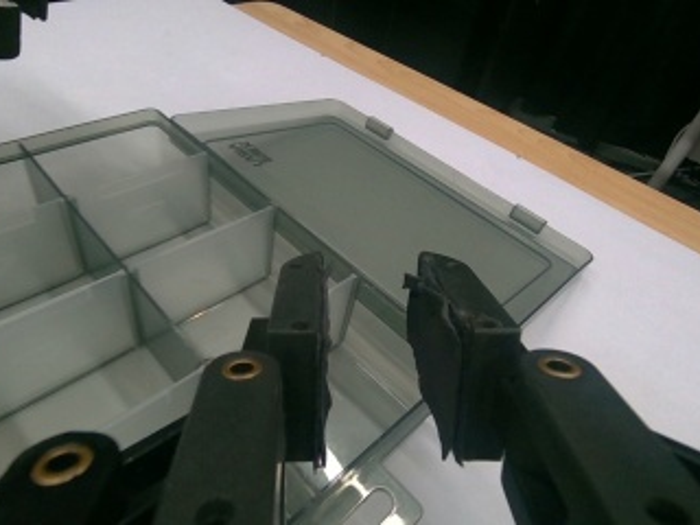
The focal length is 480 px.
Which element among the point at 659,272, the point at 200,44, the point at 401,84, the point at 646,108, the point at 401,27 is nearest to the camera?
the point at 659,272

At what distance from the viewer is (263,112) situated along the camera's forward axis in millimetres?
336

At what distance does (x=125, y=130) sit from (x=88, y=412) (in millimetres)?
137

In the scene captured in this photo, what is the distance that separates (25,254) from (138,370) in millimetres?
64

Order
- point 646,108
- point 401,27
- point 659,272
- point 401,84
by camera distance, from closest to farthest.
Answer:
point 659,272
point 401,84
point 401,27
point 646,108

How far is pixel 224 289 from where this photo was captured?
0.20 metres

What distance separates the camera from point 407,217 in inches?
10.78

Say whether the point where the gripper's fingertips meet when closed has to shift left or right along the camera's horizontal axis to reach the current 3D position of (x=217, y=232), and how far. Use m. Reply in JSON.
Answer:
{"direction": "left", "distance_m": 0.054}

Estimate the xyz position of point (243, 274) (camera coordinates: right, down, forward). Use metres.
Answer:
(-0.047, 0.005, 0.207)

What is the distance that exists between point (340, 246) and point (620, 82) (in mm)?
1925

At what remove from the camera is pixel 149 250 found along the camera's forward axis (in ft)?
0.73

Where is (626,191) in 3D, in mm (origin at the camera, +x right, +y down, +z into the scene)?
(214, -55, 377)

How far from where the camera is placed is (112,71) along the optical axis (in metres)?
0.34

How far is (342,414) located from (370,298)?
46 millimetres

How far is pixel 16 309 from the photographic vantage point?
0.19m

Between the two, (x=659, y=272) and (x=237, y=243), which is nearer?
(x=237, y=243)

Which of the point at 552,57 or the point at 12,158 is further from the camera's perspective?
the point at 552,57

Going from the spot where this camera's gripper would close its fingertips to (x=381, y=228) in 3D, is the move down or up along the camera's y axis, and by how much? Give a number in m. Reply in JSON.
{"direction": "up", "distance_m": 0.025}

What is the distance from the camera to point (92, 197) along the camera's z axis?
0.611ft

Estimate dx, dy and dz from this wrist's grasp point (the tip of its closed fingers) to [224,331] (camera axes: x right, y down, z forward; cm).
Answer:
(-5.7, 2.2, 8.4)

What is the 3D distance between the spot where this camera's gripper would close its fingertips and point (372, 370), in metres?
0.09

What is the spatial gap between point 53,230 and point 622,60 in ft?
6.60

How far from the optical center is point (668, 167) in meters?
1.40

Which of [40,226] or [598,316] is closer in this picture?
[40,226]

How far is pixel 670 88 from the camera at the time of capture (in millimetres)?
1696

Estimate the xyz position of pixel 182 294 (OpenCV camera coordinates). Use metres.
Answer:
(-0.066, 0.013, 0.185)

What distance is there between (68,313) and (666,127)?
2105 mm
